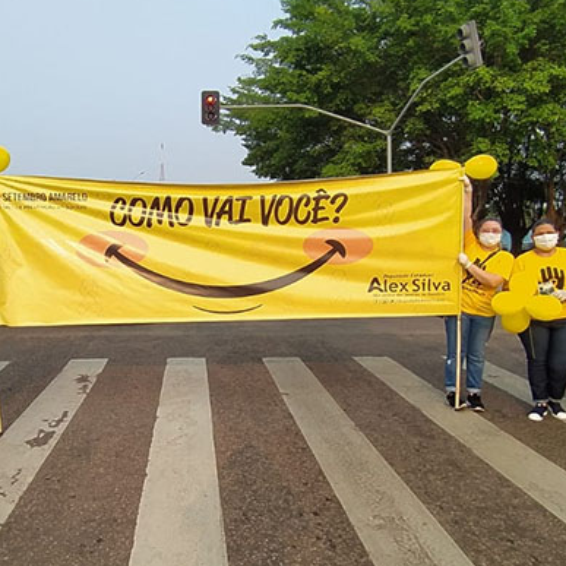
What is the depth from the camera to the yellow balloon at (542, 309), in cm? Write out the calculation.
Edge pixels: (525, 306), (563, 306)
True size across the view ~ 31.4 cm
Size in the image = 563 - 525 = 38 px
Focal length ~ 500 px
Distance = focal length * true size / size in the image = 500 * 31.4 / 38 = 413.2 cm
